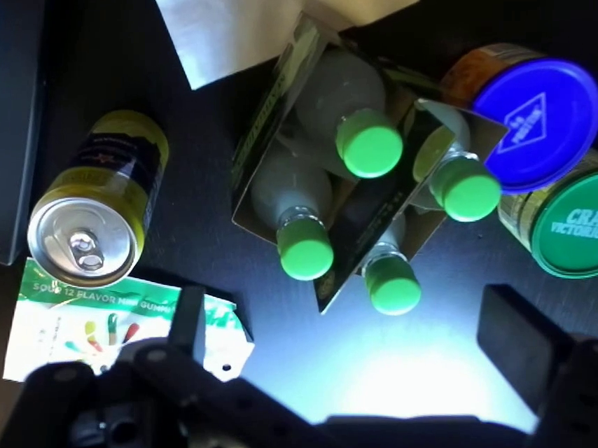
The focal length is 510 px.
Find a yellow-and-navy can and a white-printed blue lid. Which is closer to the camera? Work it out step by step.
Yellow-and-navy can: pixel (102, 197), depth ≈ 24.6 cm
White-printed blue lid: pixel (540, 127), depth ≈ 32.2 cm
Comparison: 24.6 < 32.2
Closer: yellow-and-navy can
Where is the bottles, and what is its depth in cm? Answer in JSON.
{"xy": [293, 190], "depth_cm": 28.1}
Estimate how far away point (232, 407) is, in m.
0.091
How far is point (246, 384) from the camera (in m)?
0.097
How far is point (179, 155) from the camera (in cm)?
38.7
